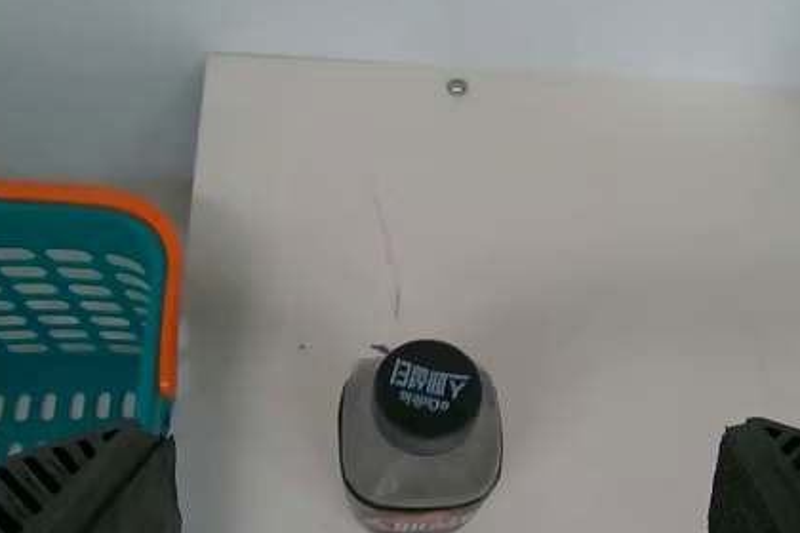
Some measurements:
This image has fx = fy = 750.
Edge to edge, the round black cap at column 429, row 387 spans 3.7 centimeters.
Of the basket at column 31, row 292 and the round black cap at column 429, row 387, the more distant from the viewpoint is the basket.
